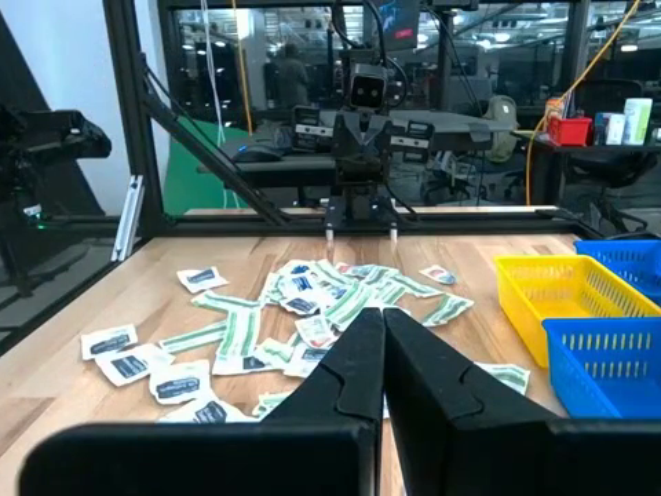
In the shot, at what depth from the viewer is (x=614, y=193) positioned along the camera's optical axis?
3390mm

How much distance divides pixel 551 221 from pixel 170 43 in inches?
148.63

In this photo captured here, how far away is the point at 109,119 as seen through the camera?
311.4 centimetres

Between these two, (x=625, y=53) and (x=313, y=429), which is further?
(x=625, y=53)

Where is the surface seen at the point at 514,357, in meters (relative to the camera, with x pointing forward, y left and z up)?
(0.415, -0.174, -0.104)

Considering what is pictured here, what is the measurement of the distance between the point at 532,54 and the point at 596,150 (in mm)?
1588

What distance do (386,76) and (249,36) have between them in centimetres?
359.0

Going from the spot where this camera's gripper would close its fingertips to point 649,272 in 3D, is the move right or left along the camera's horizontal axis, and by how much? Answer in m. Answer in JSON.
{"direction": "right", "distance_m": 0.393}

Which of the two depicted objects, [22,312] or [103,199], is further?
[103,199]

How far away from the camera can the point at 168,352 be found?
438 millimetres

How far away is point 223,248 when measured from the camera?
71.4 cm

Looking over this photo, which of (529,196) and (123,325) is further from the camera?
(529,196)

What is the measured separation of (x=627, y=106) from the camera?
224.8 centimetres

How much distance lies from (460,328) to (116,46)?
630 mm

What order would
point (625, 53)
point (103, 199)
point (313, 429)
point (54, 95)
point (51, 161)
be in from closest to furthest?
1. point (313, 429)
2. point (51, 161)
3. point (54, 95)
4. point (103, 199)
5. point (625, 53)

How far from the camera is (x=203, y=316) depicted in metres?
0.50

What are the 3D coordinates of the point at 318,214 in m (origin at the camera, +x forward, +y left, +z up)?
(0.845, 0.021, 0.064)

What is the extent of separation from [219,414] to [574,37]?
10.398 ft

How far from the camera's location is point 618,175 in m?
2.83

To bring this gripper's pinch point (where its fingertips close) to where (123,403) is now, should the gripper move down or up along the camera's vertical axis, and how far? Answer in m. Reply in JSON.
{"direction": "down", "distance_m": 0.110}

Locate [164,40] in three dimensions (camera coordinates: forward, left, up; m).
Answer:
(3.680, 1.362, 1.703)

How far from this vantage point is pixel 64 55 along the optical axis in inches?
109.32

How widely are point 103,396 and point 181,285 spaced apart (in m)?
0.22

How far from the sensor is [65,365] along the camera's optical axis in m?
0.42

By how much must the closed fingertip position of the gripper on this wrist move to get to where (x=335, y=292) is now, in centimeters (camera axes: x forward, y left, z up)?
(43.5, 0.8, -3.6)

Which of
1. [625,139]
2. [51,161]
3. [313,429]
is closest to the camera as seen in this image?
[313,429]

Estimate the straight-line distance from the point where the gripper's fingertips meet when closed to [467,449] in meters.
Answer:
0.06
